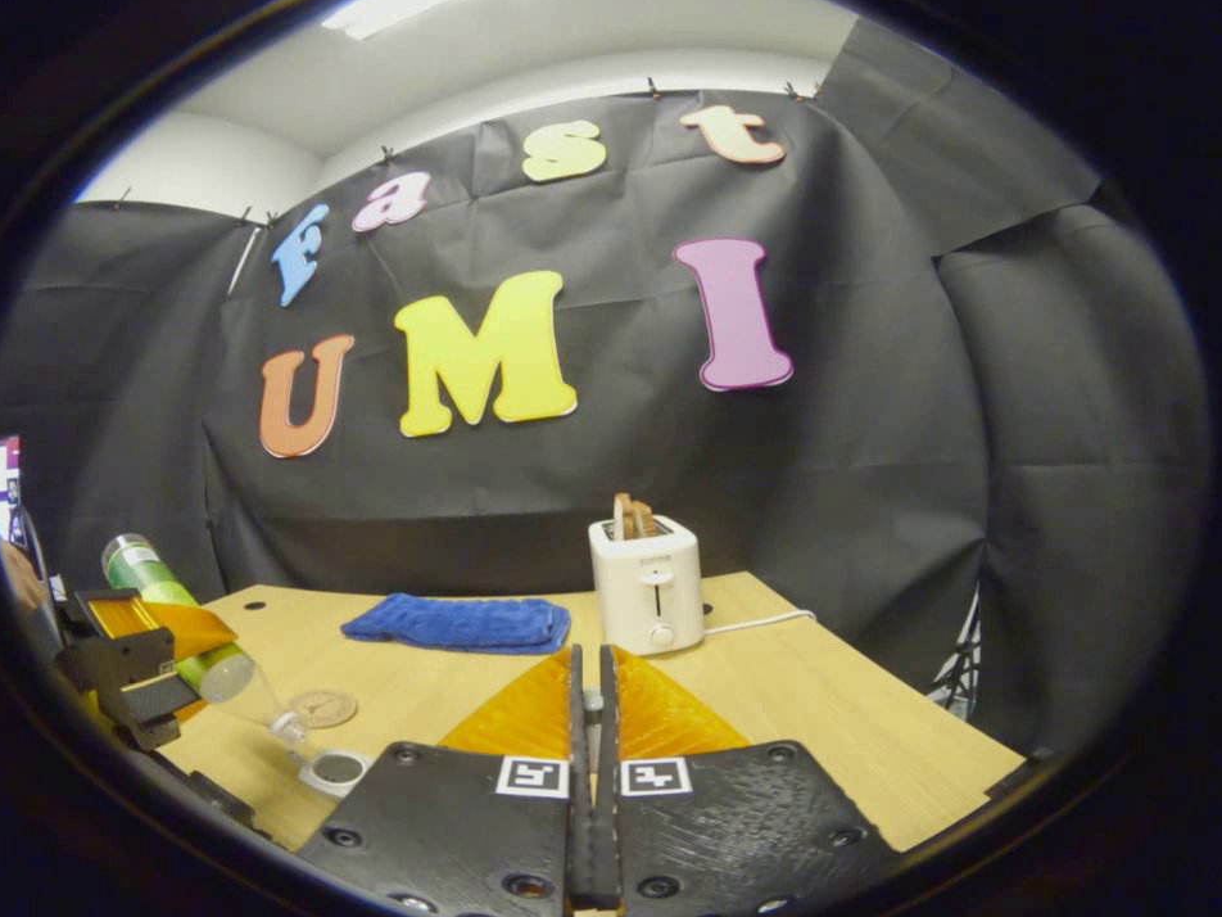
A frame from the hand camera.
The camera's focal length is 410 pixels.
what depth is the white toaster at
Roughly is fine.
about 43 centimeters

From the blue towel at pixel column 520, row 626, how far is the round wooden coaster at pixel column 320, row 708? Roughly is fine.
about 31 centimeters

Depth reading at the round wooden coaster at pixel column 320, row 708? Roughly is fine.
about 30 centimeters

